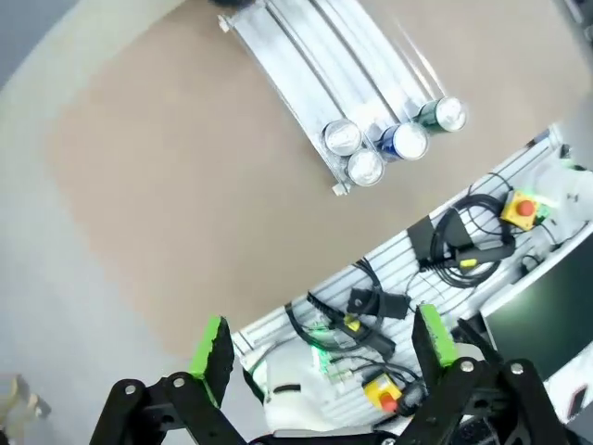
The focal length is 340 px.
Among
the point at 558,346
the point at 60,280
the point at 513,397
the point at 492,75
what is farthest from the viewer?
the point at 60,280

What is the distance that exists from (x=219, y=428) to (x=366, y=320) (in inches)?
29.34

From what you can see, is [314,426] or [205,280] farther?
[205,280]

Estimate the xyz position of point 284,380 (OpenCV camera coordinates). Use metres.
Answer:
(-0.022, 0.324, 0.656)

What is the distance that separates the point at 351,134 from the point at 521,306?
65.5 cm

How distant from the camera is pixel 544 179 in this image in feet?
2.229

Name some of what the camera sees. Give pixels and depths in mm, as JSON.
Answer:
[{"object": "stop button", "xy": [523, 209], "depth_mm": 633}]

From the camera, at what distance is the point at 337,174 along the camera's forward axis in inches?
22.70

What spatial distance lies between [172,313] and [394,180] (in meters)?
0.509

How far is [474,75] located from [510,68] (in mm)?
96

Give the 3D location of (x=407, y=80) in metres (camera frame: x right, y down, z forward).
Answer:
(0.199, -0.261, 0.538)

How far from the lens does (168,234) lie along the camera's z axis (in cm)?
61.3

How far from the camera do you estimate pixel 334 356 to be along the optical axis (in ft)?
2.534

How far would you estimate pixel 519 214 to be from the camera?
65.7 centimetres

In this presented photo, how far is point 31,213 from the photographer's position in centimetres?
151.6

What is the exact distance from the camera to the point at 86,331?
5.501 ft

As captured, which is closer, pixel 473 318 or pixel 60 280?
pixel 473 318

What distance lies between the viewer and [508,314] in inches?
28.17
